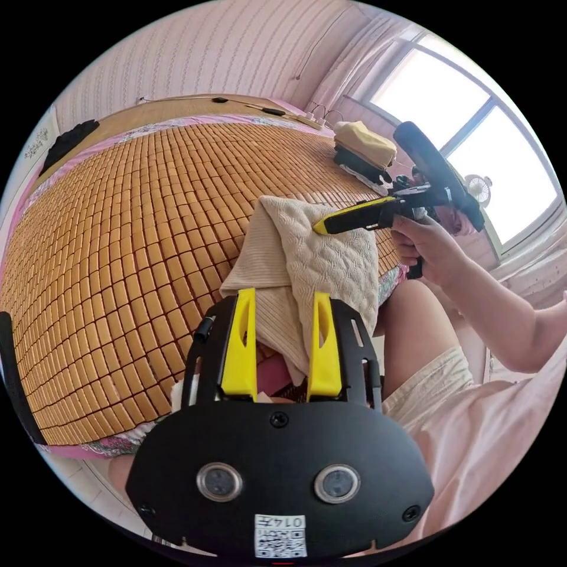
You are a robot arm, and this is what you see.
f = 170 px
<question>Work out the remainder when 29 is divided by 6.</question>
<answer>The remainder is 5.</answer>
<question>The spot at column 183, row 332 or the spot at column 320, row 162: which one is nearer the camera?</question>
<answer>the spot at column 183, row 332</answer>
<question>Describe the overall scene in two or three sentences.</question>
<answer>A person in light-coloured clothing is in a bright bedroom, working over a bed covered with a brown tiled mat. Black grippers with yellow jaws are positioned around a cream knitted garment, and more folded fabric sits farther back. Daylight comes in through a window on the right, beside pale pink curtains.</answer>
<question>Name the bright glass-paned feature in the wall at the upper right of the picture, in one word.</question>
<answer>Window</answer>
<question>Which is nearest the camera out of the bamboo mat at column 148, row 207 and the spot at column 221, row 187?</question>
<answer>the bamboo mat at column 148, row 207</answer>
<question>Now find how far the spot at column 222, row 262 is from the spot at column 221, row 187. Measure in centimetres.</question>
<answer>20 cm</answer>
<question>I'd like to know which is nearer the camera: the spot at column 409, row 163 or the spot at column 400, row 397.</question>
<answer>the spot at column 400, row 397</answer>
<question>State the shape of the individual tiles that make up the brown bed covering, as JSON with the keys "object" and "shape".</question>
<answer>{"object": "bed covering tiles", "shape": "rectangular"}</answer>
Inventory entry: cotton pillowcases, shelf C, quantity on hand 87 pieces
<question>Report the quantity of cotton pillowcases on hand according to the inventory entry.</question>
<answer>There are 87 pieces of cotton pillowcases on hand.</answer>
